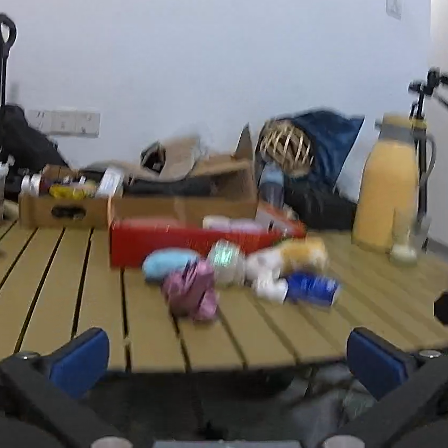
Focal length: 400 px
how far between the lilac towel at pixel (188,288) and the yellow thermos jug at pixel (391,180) 578 millimetres
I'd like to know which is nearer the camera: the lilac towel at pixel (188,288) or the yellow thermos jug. the lilac towel
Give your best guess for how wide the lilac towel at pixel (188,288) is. 60 millimetres
